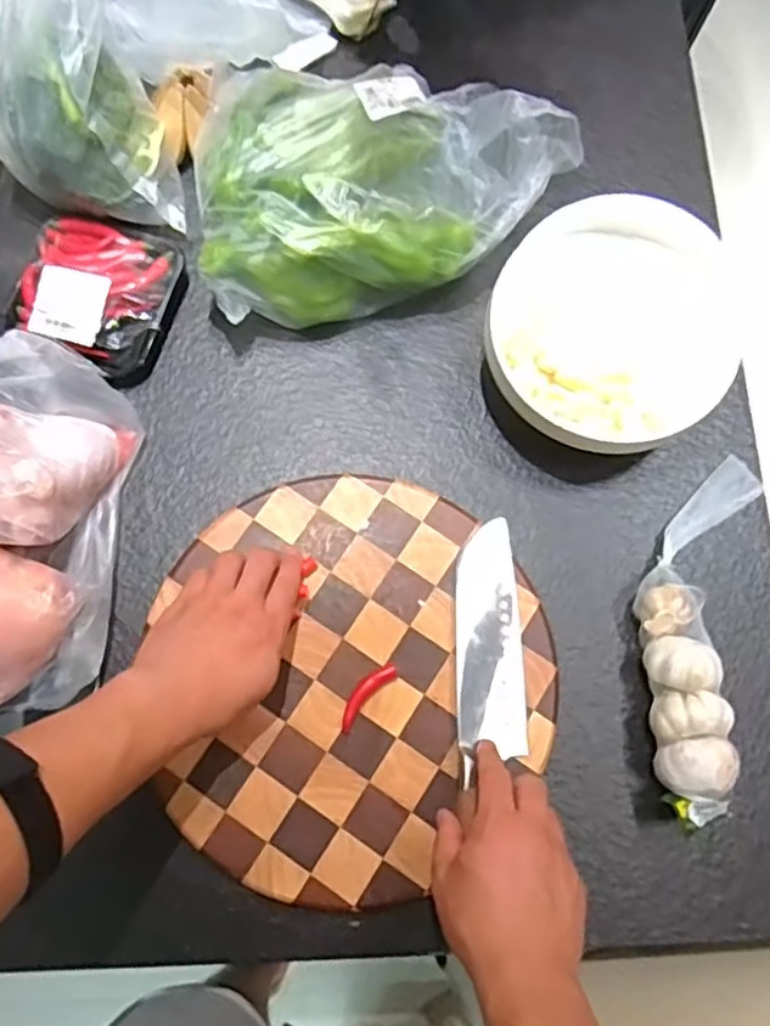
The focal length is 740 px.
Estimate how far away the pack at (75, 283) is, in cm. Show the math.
Endpoints: (23, 268), (169, 326)
True span ≈ 13.8 cm
Span in the image = √((169 - 23)² + (326 - 268)²) = 157 px
Depth = focal length · true span / span in the image = 740 · 13.8 / 157 = 65.0 cm
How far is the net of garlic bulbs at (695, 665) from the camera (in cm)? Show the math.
Endpoints: (723, 459), (695, 828)
True span ≈ 29.1 cm
Span in the image = √((723 - 695)² + (828 - 459)²) = 370 px
Depth = focal length · true span / span in the image = 740 · 29.1 / 370 = 58.2 cm
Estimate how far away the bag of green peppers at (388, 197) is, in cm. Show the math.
Endpoints: (193, 161), (582, 161)
True span ≈ 33.7 cm
Span in the image = 582 - 193 = 389 px
Depth = focal length · true span / span in the image = 740 · 33.7 / 389 = 64.1 cm
